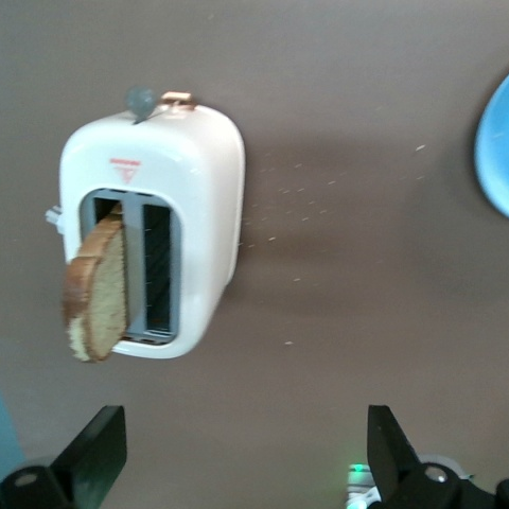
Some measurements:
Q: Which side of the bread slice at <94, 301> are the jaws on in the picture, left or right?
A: right
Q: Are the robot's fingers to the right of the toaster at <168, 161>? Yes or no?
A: yes
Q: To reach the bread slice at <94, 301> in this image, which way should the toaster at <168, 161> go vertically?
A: down
